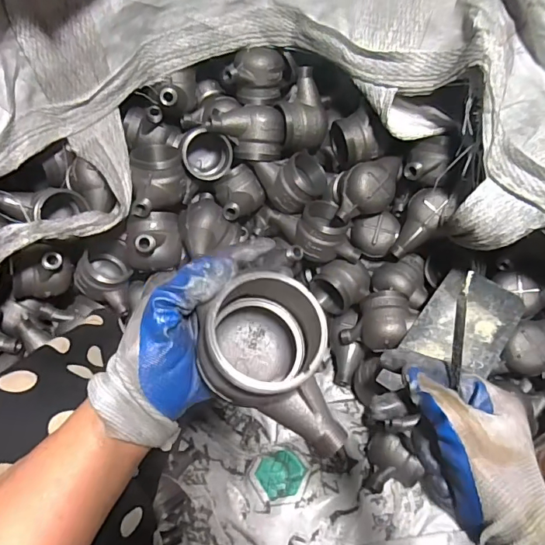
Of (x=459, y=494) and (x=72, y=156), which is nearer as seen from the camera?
(x=459, y=494)

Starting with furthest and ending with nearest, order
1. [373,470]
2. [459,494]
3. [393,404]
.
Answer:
[373,470], [393,404], [459,494]

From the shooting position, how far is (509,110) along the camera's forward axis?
570mm

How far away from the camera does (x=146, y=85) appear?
0.723 m

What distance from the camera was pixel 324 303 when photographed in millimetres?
780

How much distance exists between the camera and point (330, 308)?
765 mm

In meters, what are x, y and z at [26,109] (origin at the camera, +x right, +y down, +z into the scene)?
(-0.339, -0.226, 0.629)

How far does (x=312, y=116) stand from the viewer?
0.725 meters

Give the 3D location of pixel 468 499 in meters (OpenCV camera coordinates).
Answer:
(0.123, 0.143, 0.286)

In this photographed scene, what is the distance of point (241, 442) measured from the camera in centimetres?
76.0

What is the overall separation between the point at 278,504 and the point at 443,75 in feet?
2.150

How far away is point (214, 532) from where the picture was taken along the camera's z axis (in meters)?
0.706

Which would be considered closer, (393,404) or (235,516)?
(393,404)

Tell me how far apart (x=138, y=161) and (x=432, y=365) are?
51.1 centimetres

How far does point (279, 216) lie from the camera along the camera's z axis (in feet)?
2.486

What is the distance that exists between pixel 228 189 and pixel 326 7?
0.302m

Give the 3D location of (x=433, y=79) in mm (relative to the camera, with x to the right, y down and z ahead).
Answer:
(211, -253, 598)

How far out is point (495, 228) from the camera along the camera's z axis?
55.7cm

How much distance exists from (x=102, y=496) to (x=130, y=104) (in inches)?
25.82

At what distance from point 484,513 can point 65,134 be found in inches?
27.10

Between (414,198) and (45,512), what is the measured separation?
624 millimetres

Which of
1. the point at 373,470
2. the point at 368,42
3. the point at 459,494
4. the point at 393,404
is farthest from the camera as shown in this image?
the point at 373,470
